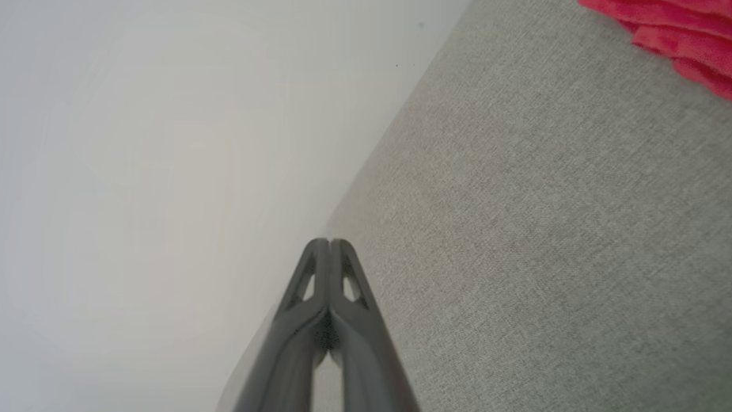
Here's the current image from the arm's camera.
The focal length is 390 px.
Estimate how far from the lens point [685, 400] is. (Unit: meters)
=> The camera is 0.124 meters from point [685, 400].
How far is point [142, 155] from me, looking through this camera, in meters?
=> About 0.507 meters from the camera.
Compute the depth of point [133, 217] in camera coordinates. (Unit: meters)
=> Around 0.534 meters.
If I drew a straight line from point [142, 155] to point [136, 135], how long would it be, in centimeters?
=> Around 2.8 centimeters, point to point.
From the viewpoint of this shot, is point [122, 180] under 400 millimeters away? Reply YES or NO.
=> NO.
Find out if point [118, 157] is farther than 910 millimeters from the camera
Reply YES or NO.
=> NO.
